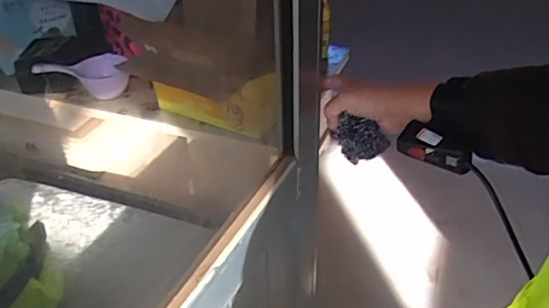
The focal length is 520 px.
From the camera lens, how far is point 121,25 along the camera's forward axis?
1638 millimetres

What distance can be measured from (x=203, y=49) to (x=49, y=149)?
3.088 feet

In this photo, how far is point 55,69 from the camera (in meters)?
1.77

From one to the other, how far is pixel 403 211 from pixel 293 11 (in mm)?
1387

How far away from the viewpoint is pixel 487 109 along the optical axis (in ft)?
1.61

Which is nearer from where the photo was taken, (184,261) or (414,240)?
(184,261)

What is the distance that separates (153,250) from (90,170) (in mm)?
980

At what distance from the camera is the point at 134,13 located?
5.443 ft

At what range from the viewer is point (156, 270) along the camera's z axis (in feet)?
3.66

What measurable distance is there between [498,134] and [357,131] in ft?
0.57

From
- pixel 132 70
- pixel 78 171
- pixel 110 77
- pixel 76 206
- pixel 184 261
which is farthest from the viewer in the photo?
pixel 78 171

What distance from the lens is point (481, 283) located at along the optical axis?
5.595 feet

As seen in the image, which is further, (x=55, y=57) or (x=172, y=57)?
(x=55, y=57)

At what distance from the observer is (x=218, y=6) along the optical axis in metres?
1.44

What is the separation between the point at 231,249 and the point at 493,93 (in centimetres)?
30.2

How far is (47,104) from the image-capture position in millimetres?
1851

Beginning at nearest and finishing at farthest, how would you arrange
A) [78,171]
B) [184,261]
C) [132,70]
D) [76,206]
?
[184,261]
[76,206]
[132,70]
[78,171]

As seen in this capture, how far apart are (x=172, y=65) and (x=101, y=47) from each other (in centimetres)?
65.7

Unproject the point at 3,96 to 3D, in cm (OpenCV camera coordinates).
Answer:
(-102.4, -21.9, 195.2)

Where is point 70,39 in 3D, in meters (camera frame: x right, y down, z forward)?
(-0.790, -0.445, 2.008)

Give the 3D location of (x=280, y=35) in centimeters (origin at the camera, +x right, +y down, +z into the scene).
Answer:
(0.7, -13.8, 60.5)

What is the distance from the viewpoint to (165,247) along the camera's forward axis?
1165 millimetres

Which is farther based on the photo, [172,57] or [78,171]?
[78,171]
